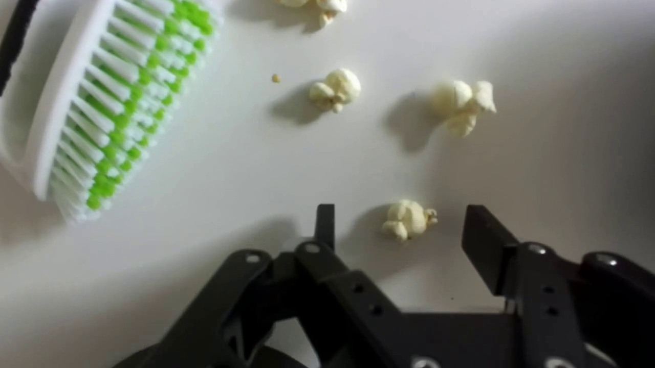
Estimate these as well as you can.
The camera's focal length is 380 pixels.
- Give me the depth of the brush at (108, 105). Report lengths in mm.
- About 128 millimeters.
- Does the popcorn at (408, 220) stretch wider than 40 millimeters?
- No.
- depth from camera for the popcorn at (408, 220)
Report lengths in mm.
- About 169 millimeters.
